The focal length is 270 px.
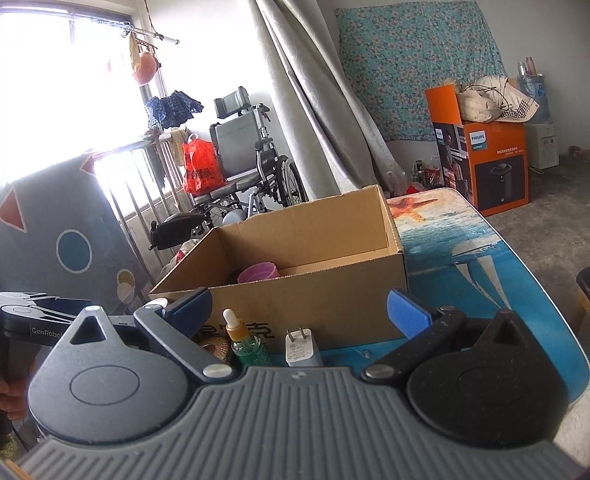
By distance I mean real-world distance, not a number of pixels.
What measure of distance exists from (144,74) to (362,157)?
4.588 ft

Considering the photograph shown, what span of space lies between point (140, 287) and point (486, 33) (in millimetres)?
3062

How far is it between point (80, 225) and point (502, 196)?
2278 millimetres

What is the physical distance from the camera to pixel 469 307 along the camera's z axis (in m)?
0.283

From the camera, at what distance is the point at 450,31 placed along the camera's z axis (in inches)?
58.16

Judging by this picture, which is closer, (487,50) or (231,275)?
(231,275)

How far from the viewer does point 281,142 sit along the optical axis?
1.905 metres

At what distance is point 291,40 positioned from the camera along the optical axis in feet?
3.741

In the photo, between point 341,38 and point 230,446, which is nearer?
point 230,446

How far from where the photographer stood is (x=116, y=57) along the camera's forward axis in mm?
1126

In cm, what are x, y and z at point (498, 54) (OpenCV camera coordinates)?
(158.0, -135.2, 142.9)

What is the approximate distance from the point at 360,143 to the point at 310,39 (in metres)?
0.623

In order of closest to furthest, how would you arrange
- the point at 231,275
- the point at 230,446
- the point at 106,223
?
1. the point at 230,446
2. the point at 231,275
3. the point at 106,223

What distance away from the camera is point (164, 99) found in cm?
144.0

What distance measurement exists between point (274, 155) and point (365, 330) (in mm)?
1695

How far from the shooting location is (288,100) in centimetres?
133.3

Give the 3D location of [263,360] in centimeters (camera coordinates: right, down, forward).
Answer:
(-3.9, 14.9, 27.8)

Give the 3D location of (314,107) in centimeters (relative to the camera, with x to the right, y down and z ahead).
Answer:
(7.9, -59.2, 129.7)

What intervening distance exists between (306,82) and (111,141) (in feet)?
4.655

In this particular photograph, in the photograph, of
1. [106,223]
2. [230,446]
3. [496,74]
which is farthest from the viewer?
[496,74]

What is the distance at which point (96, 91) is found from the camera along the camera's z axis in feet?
4.803

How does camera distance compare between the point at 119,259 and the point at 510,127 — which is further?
the point at 119,259

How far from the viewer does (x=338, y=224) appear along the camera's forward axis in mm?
469
